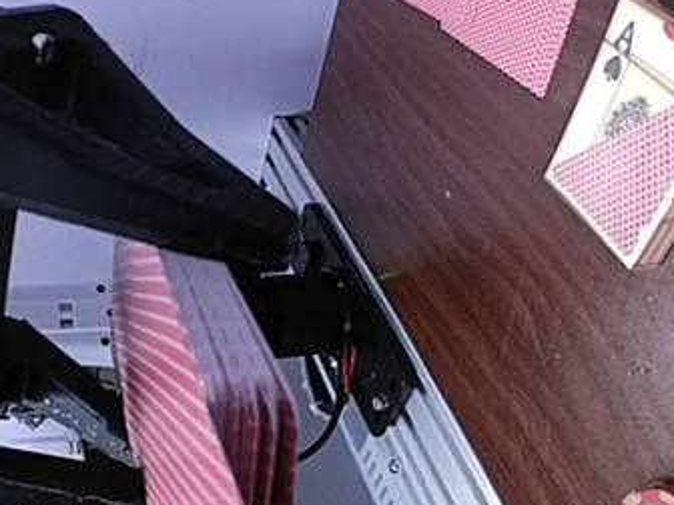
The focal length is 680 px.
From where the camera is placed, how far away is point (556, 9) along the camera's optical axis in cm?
30.6

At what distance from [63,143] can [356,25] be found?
0.428 metres

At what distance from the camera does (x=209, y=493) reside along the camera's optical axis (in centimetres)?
8.9

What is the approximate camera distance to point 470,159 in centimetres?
38.3

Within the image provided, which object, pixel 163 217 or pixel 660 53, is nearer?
pixel 163 217

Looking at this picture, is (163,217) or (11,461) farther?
(11,461)

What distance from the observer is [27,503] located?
0.424 ft

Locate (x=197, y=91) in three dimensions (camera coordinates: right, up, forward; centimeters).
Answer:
(-12.5, 14.7, 59.8)

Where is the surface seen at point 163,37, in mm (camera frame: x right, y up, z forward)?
(-146, 185, 549)

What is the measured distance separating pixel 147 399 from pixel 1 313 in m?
0.075

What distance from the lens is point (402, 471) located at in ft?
1.495

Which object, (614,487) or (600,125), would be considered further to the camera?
(614,487)

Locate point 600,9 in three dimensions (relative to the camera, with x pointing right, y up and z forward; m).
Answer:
(0.122, 0.108, 0.282)

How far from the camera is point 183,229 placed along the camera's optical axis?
0.347 ft

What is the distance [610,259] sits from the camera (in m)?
0.291

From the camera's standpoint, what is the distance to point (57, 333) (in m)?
0.397

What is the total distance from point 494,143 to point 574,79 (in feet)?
0.225

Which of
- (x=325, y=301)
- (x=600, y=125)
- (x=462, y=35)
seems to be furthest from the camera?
(x=325, y=301)

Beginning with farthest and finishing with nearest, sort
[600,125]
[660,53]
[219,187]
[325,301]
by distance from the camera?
[325,301] → [600,125] → [660,53] → [219,187]

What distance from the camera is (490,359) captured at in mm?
373

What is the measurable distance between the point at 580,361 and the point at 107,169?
0.875 ft

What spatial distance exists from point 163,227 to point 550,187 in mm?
258

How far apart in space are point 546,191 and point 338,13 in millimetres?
268
